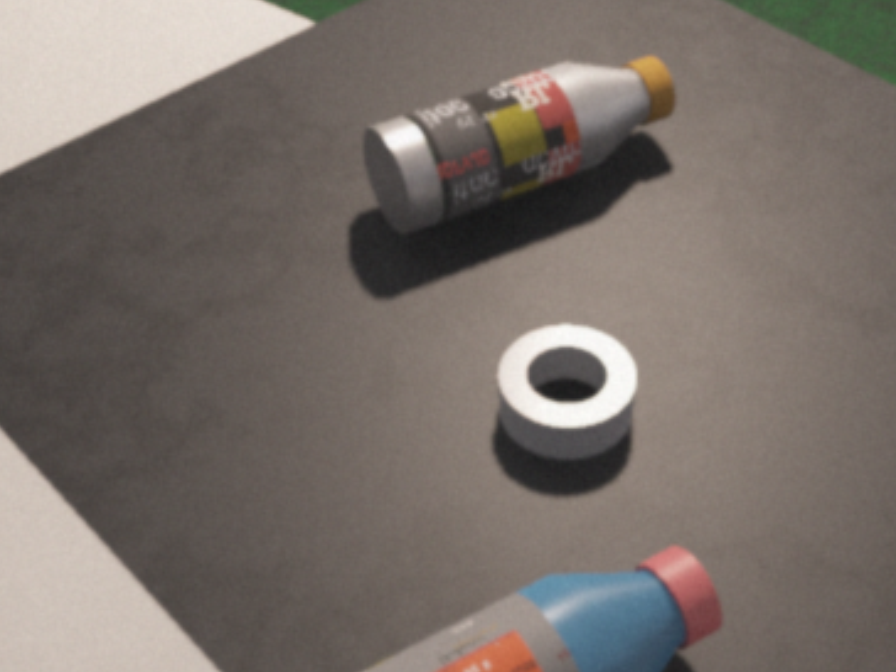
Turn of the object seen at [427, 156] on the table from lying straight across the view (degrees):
28
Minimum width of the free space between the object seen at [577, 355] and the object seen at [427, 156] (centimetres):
8.4
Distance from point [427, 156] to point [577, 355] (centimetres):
11.2
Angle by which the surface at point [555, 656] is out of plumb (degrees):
69
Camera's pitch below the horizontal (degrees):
45
